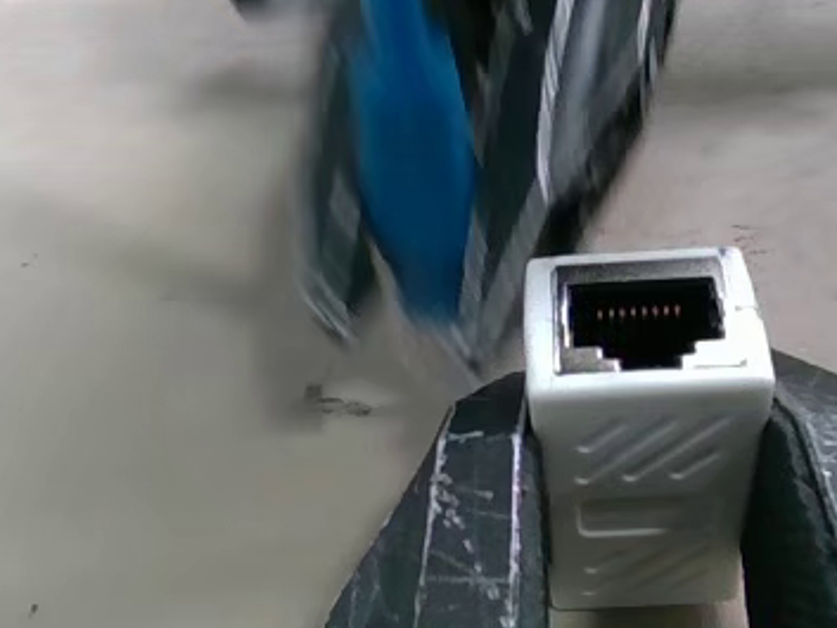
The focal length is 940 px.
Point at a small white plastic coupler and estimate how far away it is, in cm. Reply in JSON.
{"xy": [646, 437], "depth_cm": 7.8}
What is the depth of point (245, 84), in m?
0.159
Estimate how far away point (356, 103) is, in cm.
8.7
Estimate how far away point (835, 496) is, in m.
0.068
